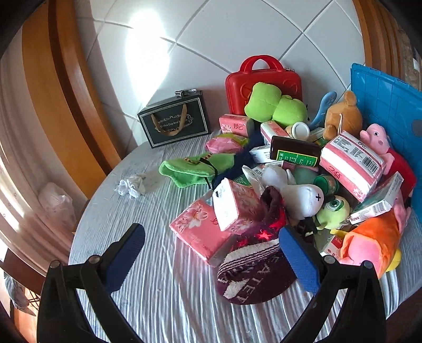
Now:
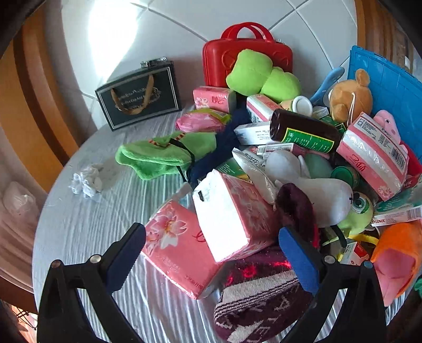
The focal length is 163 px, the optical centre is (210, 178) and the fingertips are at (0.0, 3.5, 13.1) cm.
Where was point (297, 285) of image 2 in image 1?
[274, 255]
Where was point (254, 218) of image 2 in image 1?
[245, 205]
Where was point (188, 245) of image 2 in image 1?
[207, 226]
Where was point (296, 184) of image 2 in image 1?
[276, 187]
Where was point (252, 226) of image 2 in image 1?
[242, 208]
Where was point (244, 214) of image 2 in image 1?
[238, 202]
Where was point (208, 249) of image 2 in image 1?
[219, 228]
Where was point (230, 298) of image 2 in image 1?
[229, 259]
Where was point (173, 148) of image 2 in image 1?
[202, 164]
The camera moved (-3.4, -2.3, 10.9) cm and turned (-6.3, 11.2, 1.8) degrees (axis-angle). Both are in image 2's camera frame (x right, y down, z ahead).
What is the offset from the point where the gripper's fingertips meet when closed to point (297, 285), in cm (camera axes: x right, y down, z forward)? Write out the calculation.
In image 1: (274, 255)
Lens distortion: too large to triangulate
Depth by eye ~ 12.8 cm
Right of the camera ~ 9.4 cm
Down from the camera ~ 11.5 cm
From the fingertips = (right, down, depth) - fingertips = (9.4, 11.5, 12.8) - (0.0, 3.5, 13.1) = (9.4, 8.0, -0.3) cm
Would closing now pinch that exact spot? no
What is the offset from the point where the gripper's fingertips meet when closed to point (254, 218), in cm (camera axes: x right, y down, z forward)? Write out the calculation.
In image 1: (245, 205)
Lens distortion: small
Corrected for the turn = (245, 205) rotated by (6.3, -11.2, -1.8) degrees = (213, 186)
Parallax in x = 213 - 254 = -41 px
Pixels from centre = 213 - 210 = 3 px
Depth = (focal length * move right - pixels from centre * move ahead) / parallax = (163 * (-3.4) - 3 * 10.9) / (-41) = (-554.2 - 32.7) / (-41) = -586.9 / (-41) = 14.3 cm
Right of the camera ~ 4.0 cm
Down from the camera ~ 3.6 cm
From the fingertips = (right, down, depth) - fingertips = (4.0, 3.6, 14.3) - (0.0, 3.5, 13.1) = (4.0, 0.1, 1.2) cm
Would closing now pinch that exact spot? maybe
